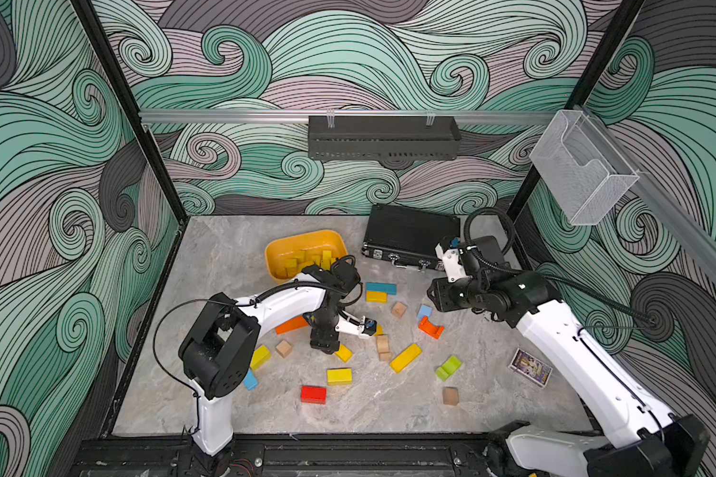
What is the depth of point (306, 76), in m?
0.908
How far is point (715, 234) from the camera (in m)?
0.617
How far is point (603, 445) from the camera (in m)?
0.481
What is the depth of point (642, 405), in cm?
40.7
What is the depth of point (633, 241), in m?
0.784
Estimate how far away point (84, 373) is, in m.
0.792
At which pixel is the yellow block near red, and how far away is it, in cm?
(341, 377), 84.6 cm
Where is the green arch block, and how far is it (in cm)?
(452, 365), 86.8 cm
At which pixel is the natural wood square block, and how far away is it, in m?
(399, 309), 0.973 m
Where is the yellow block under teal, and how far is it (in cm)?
(372, 297), 101.7 cm
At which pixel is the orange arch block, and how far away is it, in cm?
(425, 325), 95.3 cm
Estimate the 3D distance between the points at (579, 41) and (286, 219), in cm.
94.4
